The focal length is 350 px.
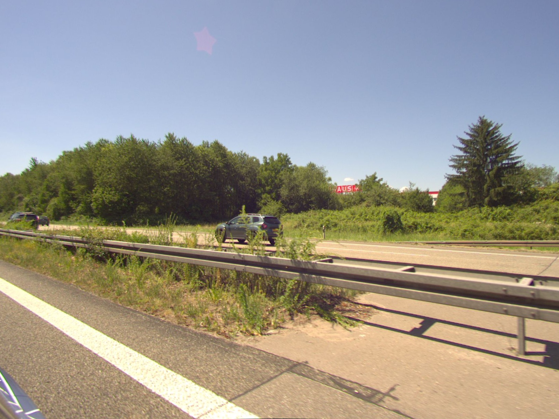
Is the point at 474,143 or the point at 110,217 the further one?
the point at 110,217

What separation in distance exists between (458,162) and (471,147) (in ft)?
9.47

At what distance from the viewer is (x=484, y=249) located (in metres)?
18.8

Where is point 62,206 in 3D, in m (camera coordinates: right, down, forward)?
(-47.64, -0.63, 76.39)

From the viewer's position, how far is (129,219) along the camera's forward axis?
62864 millimetres

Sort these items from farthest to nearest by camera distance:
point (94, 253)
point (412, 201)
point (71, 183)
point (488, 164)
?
1. point (71, 183)
2. point (412, 201)
3. point (488, 164)
4. point (94, 253)

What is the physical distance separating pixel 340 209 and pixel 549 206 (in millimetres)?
32193

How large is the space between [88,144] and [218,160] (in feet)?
96.3

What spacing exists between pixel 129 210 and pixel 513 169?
62499mm

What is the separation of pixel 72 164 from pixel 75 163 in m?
6.58

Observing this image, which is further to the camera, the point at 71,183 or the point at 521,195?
the point at 71,183

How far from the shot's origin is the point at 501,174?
50.3 metres

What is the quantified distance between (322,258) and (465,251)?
30.5 ft

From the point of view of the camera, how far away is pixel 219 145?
262 feet

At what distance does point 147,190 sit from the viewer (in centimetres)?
6705

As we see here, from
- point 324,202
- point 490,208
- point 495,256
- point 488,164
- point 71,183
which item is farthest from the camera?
point 71,183

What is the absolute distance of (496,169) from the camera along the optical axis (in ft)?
155

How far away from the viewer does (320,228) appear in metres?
16.2

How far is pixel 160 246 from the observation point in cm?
786

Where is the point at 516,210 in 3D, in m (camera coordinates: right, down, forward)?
(32.45, 0.09, 47.75)

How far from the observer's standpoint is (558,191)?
164ft

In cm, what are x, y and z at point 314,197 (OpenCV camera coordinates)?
(734, -251, 7205)

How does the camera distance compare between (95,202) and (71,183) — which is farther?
(71,183)
